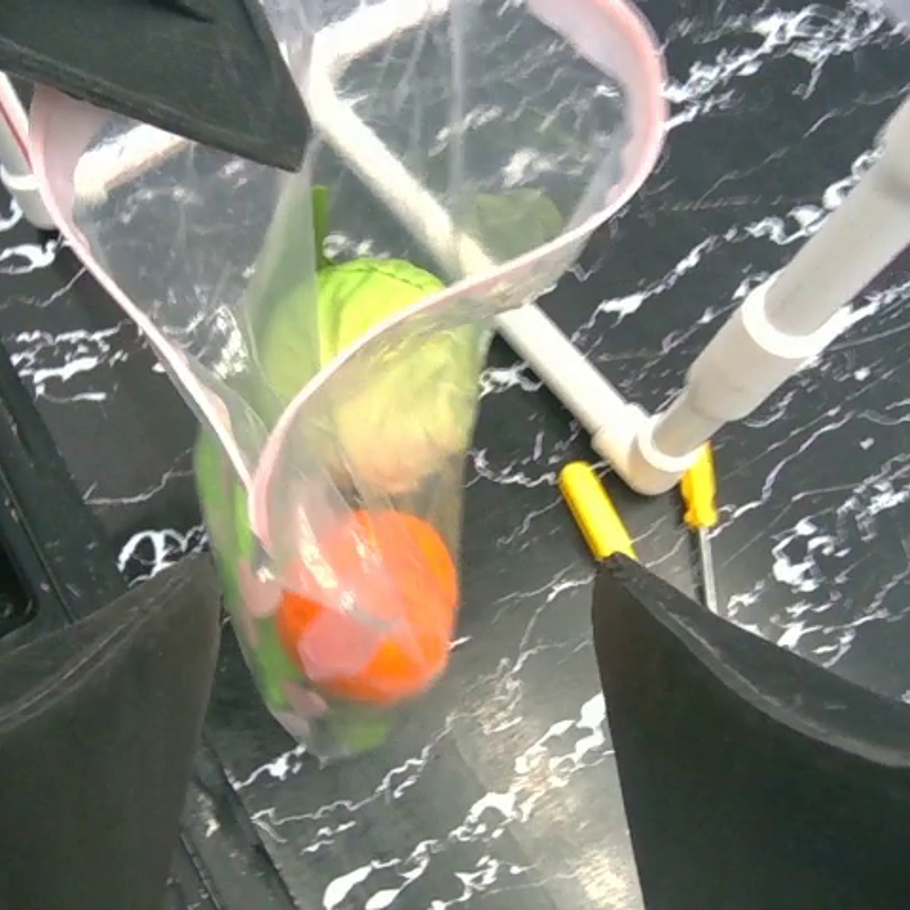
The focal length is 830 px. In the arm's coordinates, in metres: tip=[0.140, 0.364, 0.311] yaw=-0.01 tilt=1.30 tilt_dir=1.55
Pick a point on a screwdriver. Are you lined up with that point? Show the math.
Screwdriver: at (700, 474)
Going straight down, the gripper lands at: (384, 743)
Offset right in the picture ≈ 0.179 m
Offset up in the picture ≈ 0.142 m
Picture right, in the arm's axes = (cos(yaw), sin(yaw)) = (cos(-0.01), sin(-0.01)) = (1.000, -0.010)
Picture up, in the arm's axes = (-sin(yaw), cos(yaw)) = (0.010, 1.000)
Move = offset right × picture right + offset up × picture up = 0.179 × (1.000, -0.010) + 0.142 × (0.010, 1.000) = (0.180, 0.140) m
Target = tip + move = (0.140, 0.364) + (0.180, 0.140) = (0.320, 0.504) m
Length of the move = √(0.180² + 0.140²) = 0.228 m
Lined up (within 0.02 m)? 0.228 ≥ 0.02, so no
